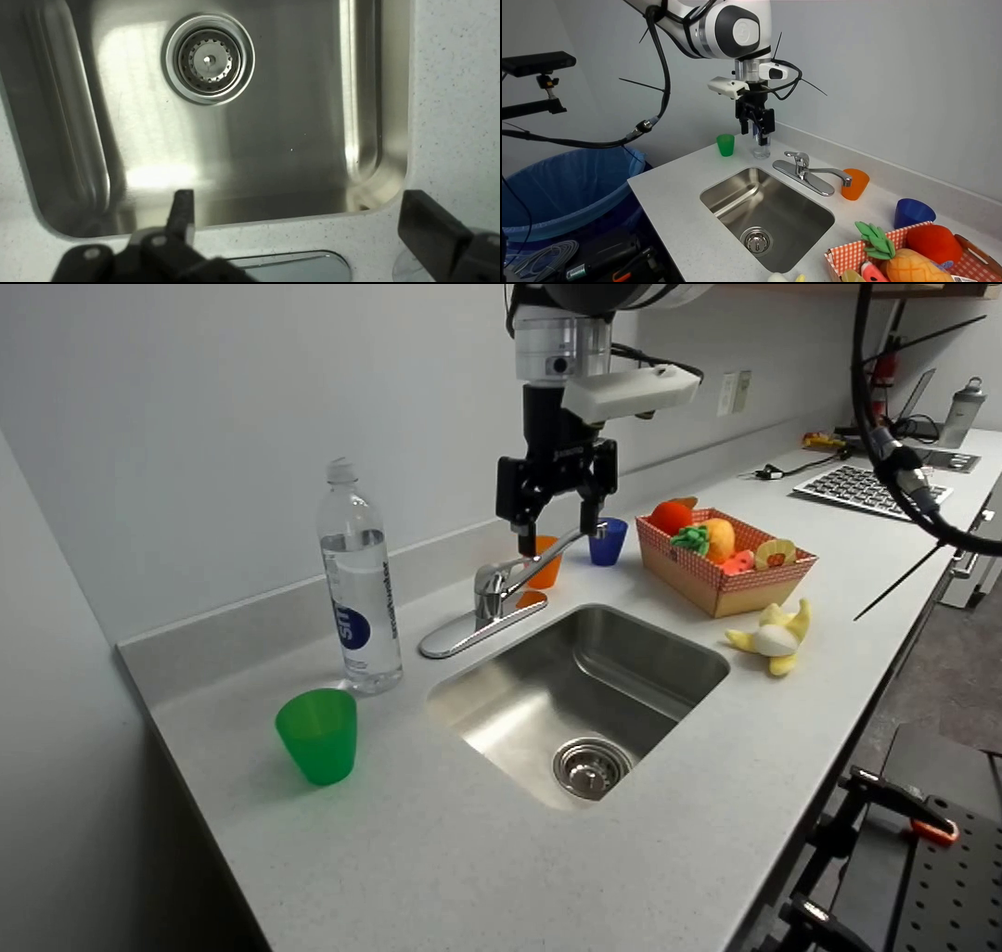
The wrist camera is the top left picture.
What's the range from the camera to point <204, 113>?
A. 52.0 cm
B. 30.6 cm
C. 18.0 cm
A. 52.0 cm
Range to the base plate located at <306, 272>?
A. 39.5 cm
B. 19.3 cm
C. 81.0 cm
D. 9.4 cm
A. 39.5 cm
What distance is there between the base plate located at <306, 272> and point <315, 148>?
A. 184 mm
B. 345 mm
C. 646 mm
A. 184 mm
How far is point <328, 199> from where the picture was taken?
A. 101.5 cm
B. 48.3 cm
B. 48.3 cm
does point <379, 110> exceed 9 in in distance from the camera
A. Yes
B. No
A. Yes
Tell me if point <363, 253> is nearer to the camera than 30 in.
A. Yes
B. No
A. Yes
